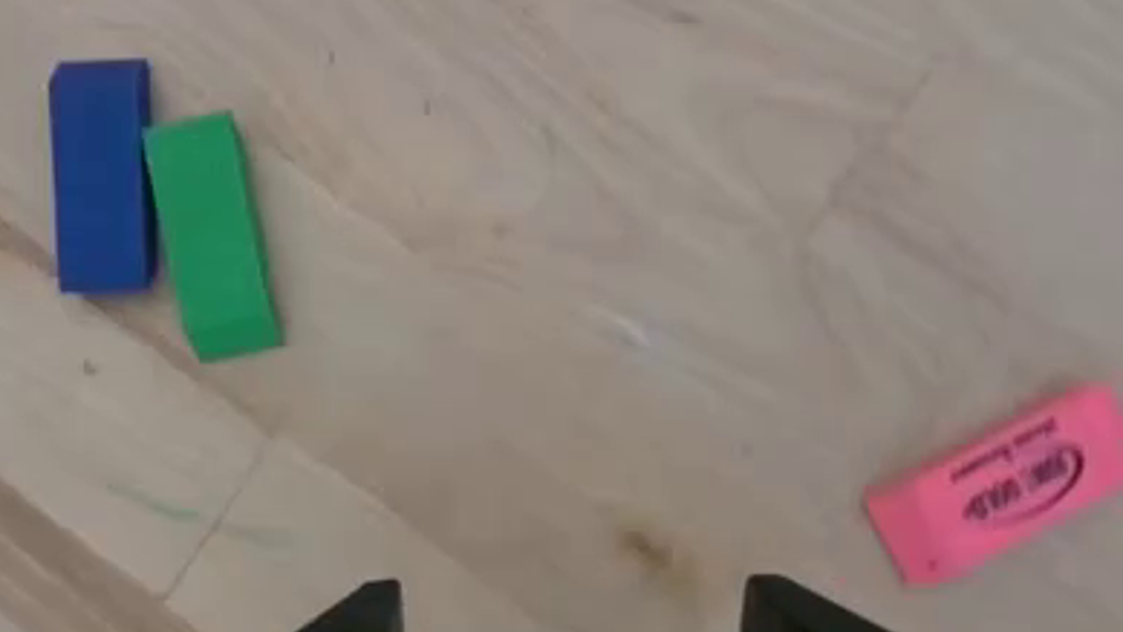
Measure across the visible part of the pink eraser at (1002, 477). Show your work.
Real size: about 2.2 cm
Opposite edges: (984, 441), (1032, 536)
Size in the image = sqrt((1032 - 984)^2 + (536 - 441)^2) = 106 px
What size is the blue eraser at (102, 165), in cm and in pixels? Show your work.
Real size: about 4.9 cm
Opposite edges: (98, 61), (107, 291)
Size in the image = sqrt((107 - 98)^2 + (291 - 61)^2) = 230 px
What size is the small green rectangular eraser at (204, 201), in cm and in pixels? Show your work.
Real size: about 4.9 cm
Opposite edges: (188, 119), (235, 354)
Size in the image = sqrt((235 - 188)^2 + (354 - 119)^2) = 240 px
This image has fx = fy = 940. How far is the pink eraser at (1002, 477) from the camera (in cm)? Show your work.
Depth = focal length * real size / size in the image = 940 * 2.2 / 106 = 19.5 cm
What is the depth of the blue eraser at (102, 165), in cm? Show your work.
Depth = focal length * real size / size in the image = 940 * 4.9 / 230 = 20.0 cm
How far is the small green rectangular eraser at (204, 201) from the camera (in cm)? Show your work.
Depth = focal length * real size / size in the image = 940 * 4.9 / 240 = 19.2 cm
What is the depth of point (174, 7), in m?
0.197
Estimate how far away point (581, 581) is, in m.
0.198
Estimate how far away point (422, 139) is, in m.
0.195
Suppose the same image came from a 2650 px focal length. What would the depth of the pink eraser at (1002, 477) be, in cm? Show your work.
Depth = focal length * real size / size in the image = 2650 * 2.2 / 106 = 55.0 cm
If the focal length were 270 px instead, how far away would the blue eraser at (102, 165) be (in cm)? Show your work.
Depth = focal length * real size / size in the image = 270 * 4.9 / 230 = 5.8 cm
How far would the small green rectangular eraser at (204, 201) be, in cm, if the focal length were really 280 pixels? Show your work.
Depth = focal length * real size / size in the image = 280 * 4.9 / 240 = 5.7 cm
